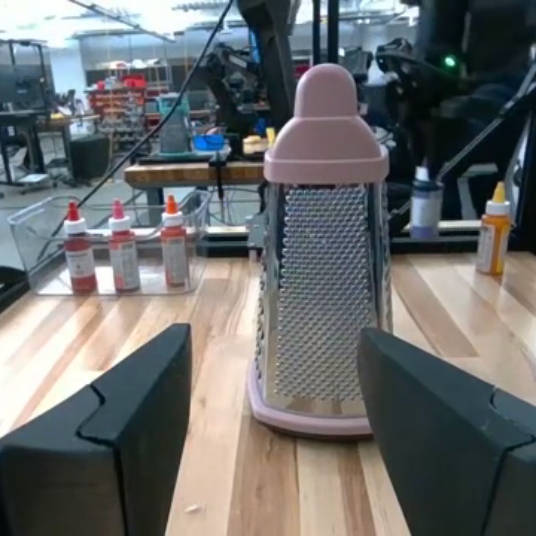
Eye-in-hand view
(1) How far apart sideways are the gripper tips and the pink grater, and in what direction?
Solution: 0.05m right
(2) Measured only along the gripper's pointing direction, how far away from the fingertips is the pink grater?
Solution: about 0.21m
